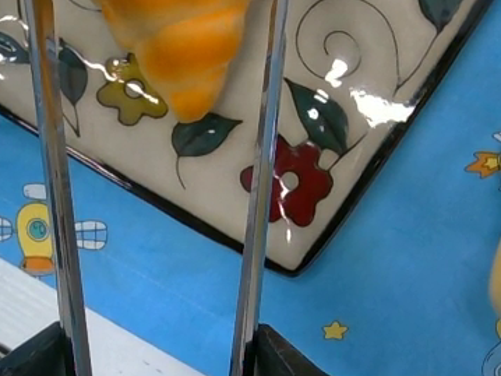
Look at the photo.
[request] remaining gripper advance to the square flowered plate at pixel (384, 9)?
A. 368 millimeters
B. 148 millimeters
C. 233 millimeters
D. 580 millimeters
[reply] B.
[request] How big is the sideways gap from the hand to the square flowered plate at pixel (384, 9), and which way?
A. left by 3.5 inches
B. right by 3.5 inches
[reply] B.
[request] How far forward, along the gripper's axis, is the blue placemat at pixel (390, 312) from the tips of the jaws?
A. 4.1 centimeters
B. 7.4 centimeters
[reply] B.
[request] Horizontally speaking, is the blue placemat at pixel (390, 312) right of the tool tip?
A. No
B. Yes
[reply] B.
